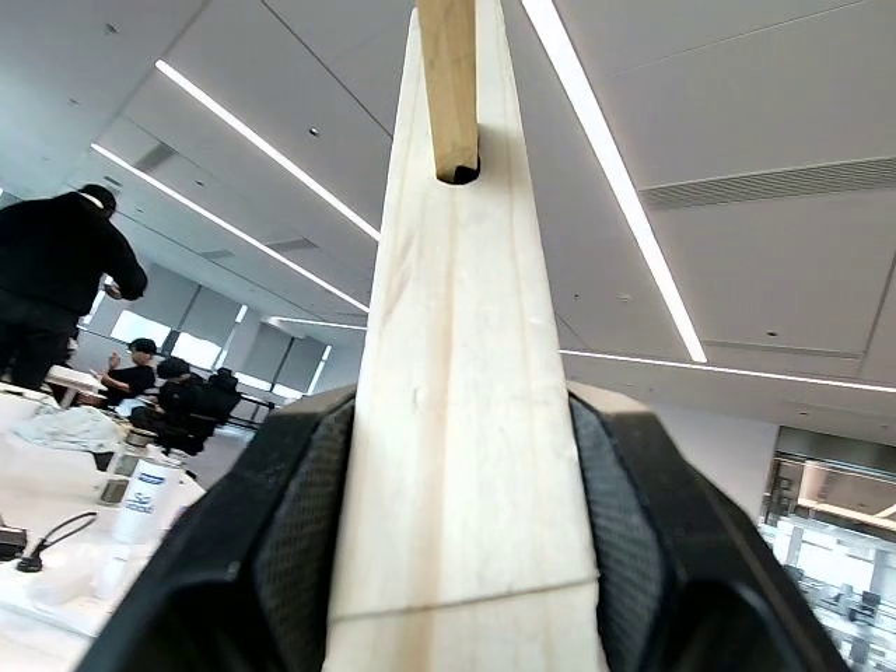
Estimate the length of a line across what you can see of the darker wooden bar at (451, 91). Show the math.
Actual size ≈ 1.2 cm
Opposite edges: (427, 92), (476, 91)
Size in pixels = √((476 − 427)² + (92 − 91)²) = 49 px
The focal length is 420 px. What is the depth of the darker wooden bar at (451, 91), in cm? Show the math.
Depth = focal length × actual size ÷ size in pixels = 420 × 1.2 ÷ 49 = 10.3 cm
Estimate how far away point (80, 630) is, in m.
0.553
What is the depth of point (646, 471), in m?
0.059
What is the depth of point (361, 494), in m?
0.075
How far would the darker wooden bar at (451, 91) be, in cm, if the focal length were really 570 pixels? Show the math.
Depth = focal length × actual size ÷ size in pixels = 570 × 1.2 ÷ 49 = 14.0 cm
